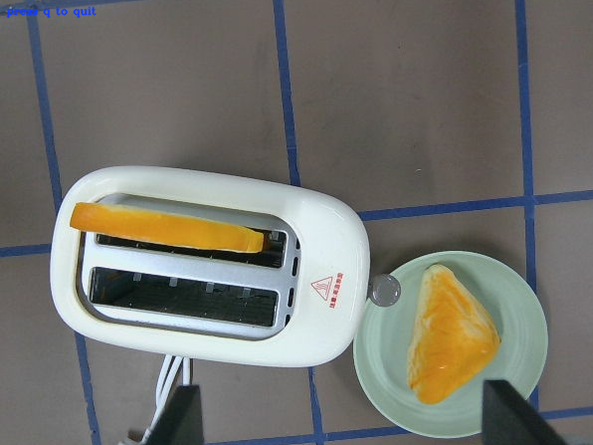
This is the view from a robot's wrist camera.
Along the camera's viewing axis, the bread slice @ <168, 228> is 23.9cm out.
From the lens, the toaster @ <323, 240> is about 31.5cm away.
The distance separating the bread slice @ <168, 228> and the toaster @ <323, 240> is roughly 11.4cm.
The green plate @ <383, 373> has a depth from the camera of 49.0cm.
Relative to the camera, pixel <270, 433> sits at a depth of 50.6cm.
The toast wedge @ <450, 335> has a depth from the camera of 44.0cm.
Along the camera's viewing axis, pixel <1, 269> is 49.1cm out.
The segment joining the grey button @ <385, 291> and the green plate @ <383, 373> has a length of 18.9cm.
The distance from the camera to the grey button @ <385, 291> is 33.9cm.
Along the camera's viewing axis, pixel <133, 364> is 50.1cm out.
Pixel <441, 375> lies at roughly 45.0cm from the camera.
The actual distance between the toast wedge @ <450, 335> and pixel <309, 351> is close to 18.4cm.
